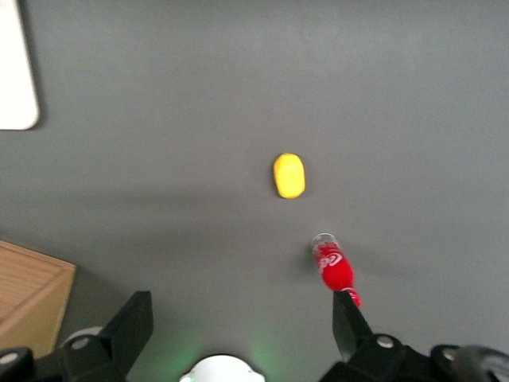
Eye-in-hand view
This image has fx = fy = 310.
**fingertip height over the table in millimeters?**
Approx. 413 mm

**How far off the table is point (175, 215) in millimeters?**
Approx. 0 mm

